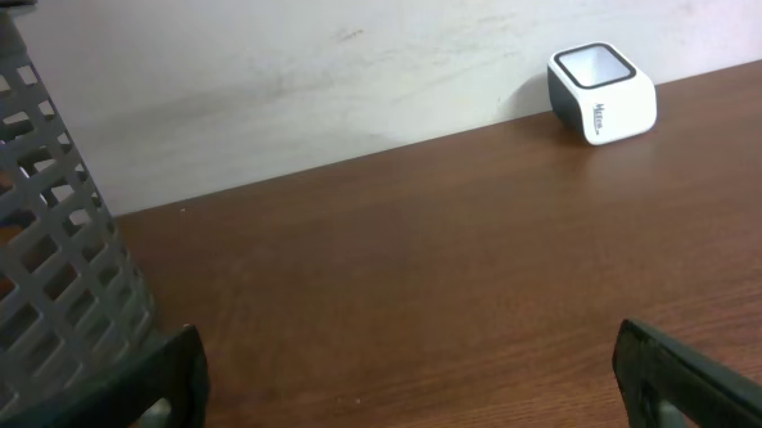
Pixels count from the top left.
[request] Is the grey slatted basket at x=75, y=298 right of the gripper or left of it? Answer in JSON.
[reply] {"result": "left"}
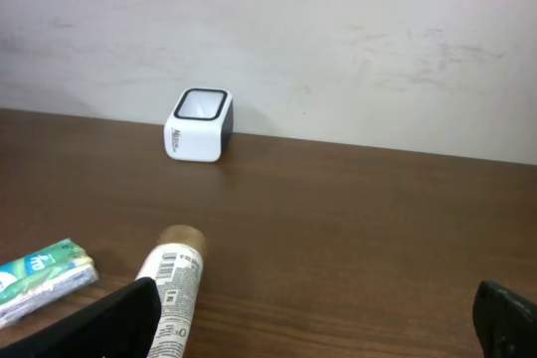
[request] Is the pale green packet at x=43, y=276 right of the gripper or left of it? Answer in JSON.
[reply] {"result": "left"}
